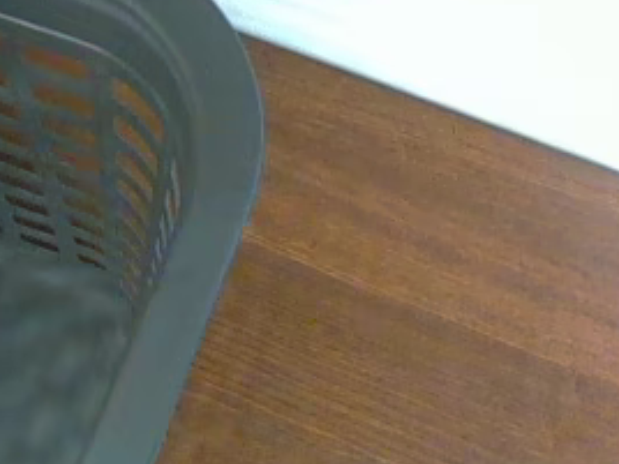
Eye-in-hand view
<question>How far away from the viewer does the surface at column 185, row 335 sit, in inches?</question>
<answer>Estimated at 7.2 in.</answer>
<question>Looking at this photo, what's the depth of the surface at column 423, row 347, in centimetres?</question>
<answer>Its depth is about 48.6 cm.</answer>
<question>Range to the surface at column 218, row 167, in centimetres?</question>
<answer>Around 20.6 cm.</answer>
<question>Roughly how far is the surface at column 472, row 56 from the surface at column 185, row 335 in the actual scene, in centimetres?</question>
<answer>Roughly 37.3 cm in a straight line.</answer>
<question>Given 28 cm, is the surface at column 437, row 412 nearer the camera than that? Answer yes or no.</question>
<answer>no</answer>
